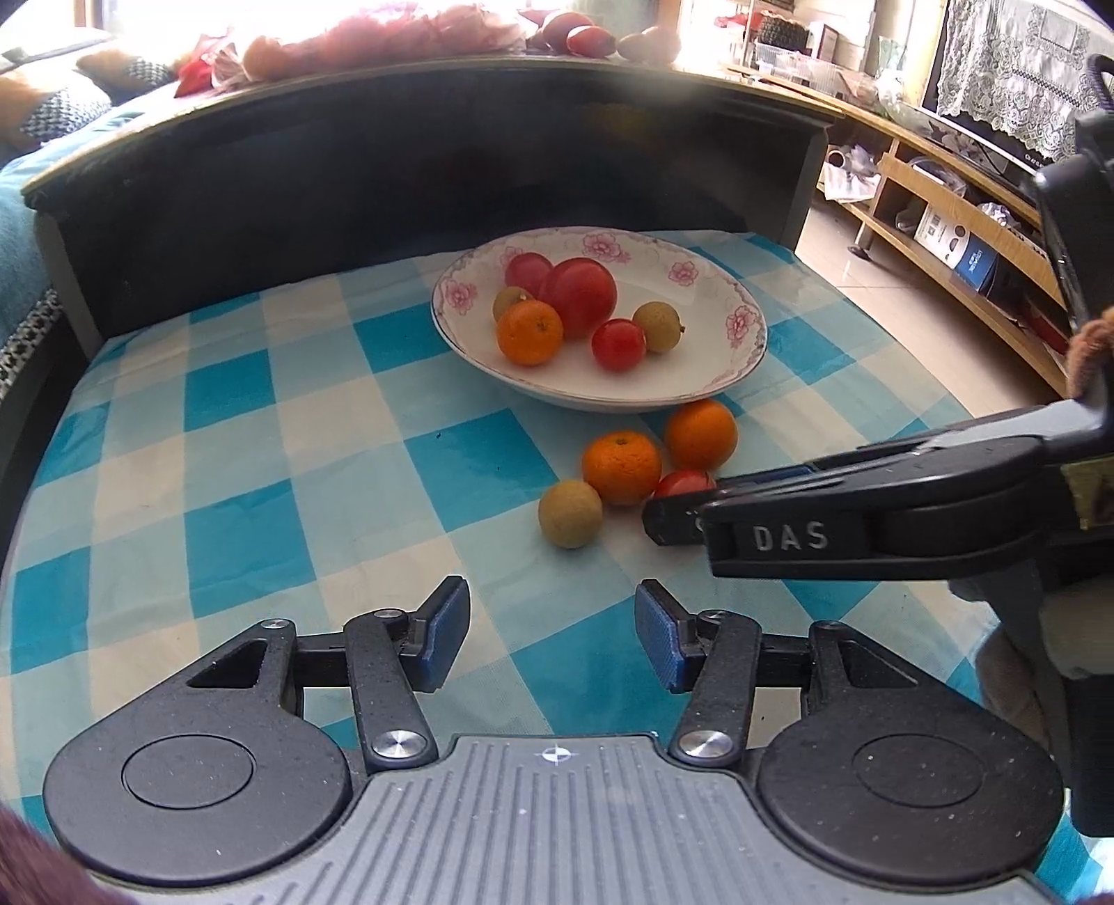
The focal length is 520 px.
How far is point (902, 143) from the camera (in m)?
0.860
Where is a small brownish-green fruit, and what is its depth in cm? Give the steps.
Location: (570, 510)
Endpoints: (570, 479), (570, 548)
Size in the image = 548 − 479 = 69 px
Actual size ≈ 2.6 cm
Distance from the camera = focal length × actual size ÷ size in the image = 520 × 2.6 ÷ 69 = 19.6 cm
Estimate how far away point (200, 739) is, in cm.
5.1
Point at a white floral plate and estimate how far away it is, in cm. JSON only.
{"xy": [721, 347], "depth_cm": 27.4}
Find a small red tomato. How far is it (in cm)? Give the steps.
Location: (620, 340)
Endpoints: (591, 345), (645, 345)
Size in the image = 645 − 591 = 54 px
Actual size ≈ 2.8 cm
Distance from the camera = focal length × actual size ÷ size in the image = 520 × 2.8 ÷ 54 = 27.0 cm
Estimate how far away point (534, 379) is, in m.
0.253
